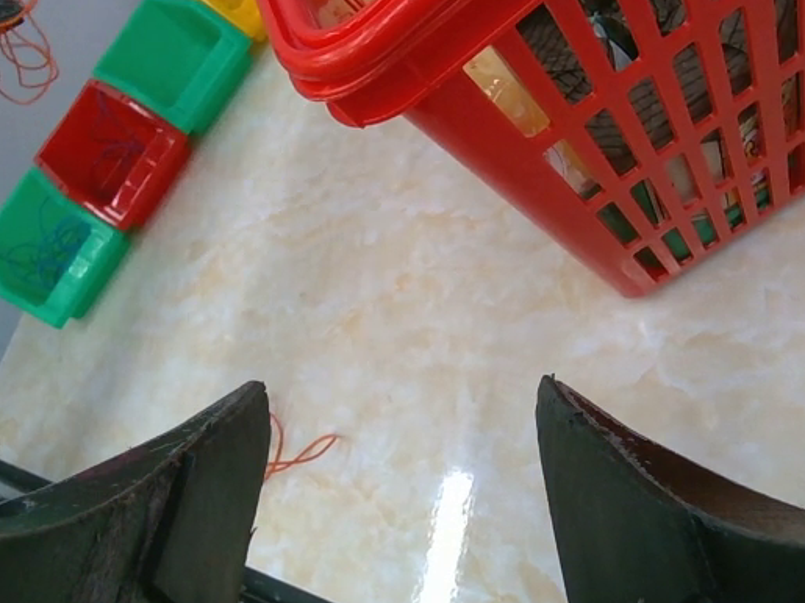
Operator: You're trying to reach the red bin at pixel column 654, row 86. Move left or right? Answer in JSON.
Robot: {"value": "right"}
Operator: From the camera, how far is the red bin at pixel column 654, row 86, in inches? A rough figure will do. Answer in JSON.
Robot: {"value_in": 8}
